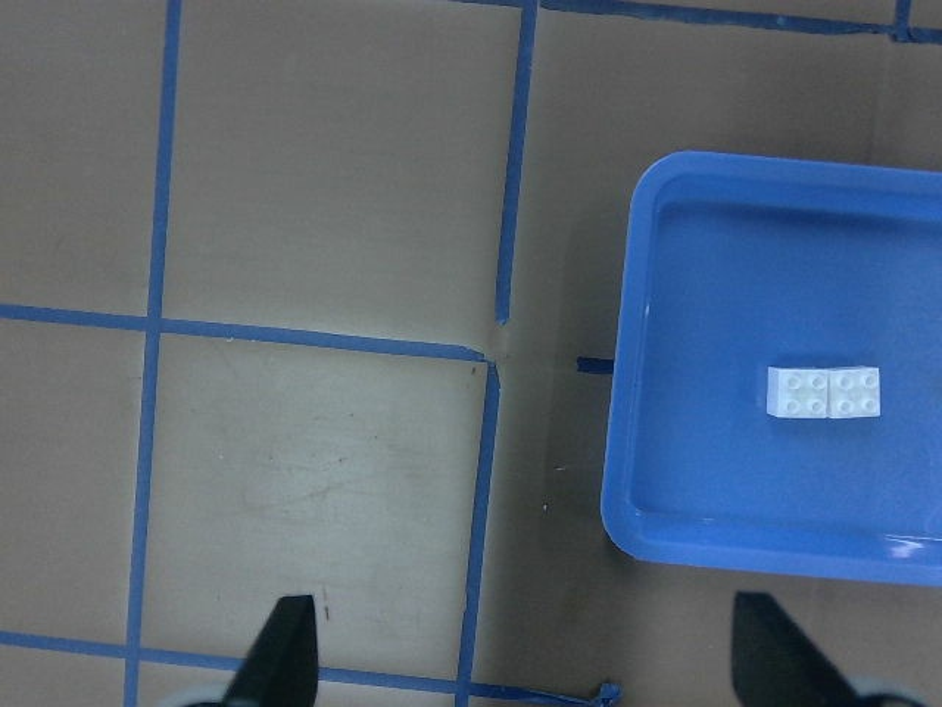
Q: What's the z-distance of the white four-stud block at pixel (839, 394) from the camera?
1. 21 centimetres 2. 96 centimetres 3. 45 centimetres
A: 3
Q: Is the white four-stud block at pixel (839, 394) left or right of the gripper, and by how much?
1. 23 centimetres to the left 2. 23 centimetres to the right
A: 2
